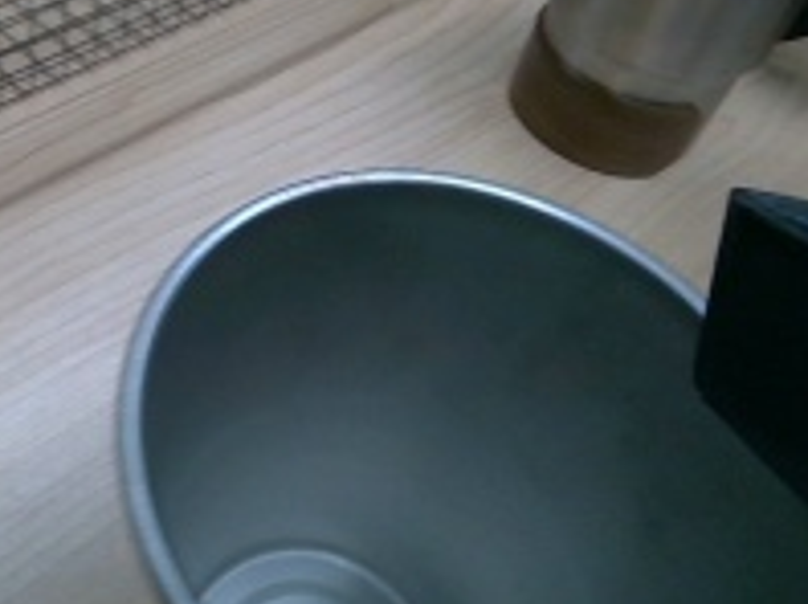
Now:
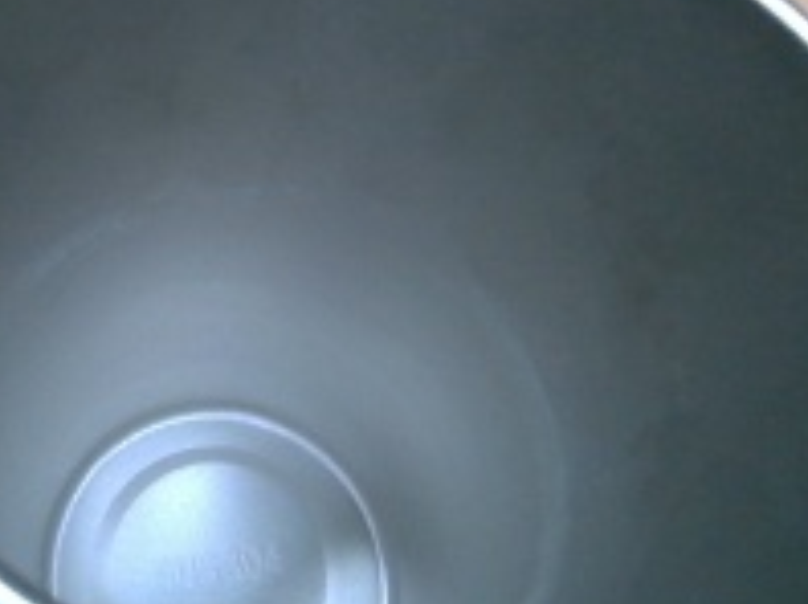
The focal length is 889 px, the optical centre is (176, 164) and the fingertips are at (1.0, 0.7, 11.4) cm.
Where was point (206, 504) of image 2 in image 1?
out of view
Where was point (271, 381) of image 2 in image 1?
[364, 536]
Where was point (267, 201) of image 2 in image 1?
[376, 406]
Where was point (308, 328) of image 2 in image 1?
[397, 499]
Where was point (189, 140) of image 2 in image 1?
[326, 364]
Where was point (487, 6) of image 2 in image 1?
[551, 303]
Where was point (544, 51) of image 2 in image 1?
[591, 340]
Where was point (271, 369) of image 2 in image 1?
[365, 526]
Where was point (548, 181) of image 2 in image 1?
[590, 426]
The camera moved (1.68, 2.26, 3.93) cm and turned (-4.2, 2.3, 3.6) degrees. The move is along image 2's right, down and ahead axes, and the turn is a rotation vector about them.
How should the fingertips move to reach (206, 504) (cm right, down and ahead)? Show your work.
Match in image 1: out of view, so can't triangulate
Depth ≈ 13.1 cm
Right of the camera = (x - centre x) * depth / focal length = (206 - 176) * 13.1 / 889 = 0.4 cm
Down from the camera = (y - centre y) * depth / focal length = (504 - 164) * 13.1 / 889 = 5.0 cm
From the fingertips = (right, down, depth) - fingertips = (0.4, 5.0, 13.1) - (1.0, 0.7, 11.4) = (-0.6, 4.3, 1.7) cm
Between the fingers? no
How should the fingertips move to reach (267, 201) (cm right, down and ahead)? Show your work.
Match in image 1: (376, 406)
Lens distortion: small
Without the rotation = (376, 406) rotated by (4.2, -2.3, -3.6) degrees = (348, 324)
Parallax in y = 324 - 201 = 123 px
Pixels from centre = 324 - 164 = 160 px
Depth = (focal length * move down - pixels from centre * move ahead) / parallax = (889 * 2.26 - 160 * 3.93) / 123 = (2009.14 - 628.8) / 123 = 1380.34 / 123 = 11.2 cm
Right of the camera = (x - centre x) * depth / focal length = (267 - 176) * 11.2 / 889 = 1.1 cm
Down from the camera = (y - centre y) * depth / focal length = (201 - 164) * 11.2 / 889 = 0.5 cm
From the fingertips = (right, down, depth) - fingertips = (1.1, 0.5, 11.2) - (1.0, 0.7, 11.4) = (0.1, -0.2, -0.2) cm
Between the fingers? yes
